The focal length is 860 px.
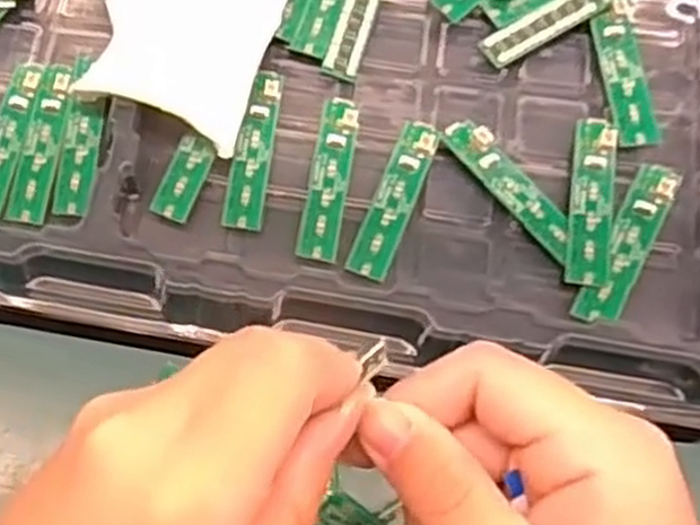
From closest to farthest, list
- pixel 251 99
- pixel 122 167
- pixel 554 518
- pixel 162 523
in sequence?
pixel 162 523 → pixel 554 518 → pixel 122 167 → pixel 251 99

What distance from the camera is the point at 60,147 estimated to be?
0.39 meters

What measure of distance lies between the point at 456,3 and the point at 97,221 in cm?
21.5

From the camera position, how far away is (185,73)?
396mm

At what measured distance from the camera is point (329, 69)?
1.414 ft

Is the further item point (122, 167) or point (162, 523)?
point (122, 167)

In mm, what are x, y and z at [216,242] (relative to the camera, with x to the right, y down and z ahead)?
(-62, -9, 389)

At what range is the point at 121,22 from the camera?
0.40 meters

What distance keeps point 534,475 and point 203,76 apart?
259 millimetres

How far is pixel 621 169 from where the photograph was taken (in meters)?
0.43

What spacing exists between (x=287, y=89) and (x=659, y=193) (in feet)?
0.57

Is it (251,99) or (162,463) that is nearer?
(162,463)

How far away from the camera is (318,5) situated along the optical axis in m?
0.44

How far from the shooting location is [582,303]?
0.40 meters

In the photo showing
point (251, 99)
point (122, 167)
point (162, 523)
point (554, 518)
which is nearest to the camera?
point (162, 523)

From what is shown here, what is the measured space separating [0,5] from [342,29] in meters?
0.17

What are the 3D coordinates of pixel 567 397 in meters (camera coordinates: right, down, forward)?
(0.047, 0.031, 0.206)

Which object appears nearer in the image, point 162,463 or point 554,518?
point 162,463

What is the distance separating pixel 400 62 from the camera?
44.2 cm

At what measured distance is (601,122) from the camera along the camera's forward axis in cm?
42.7

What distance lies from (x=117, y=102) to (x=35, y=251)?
0.08m

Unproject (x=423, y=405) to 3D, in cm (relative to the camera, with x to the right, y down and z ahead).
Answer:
(1.6, 3.5, 21.4)

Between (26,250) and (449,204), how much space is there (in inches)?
7.56
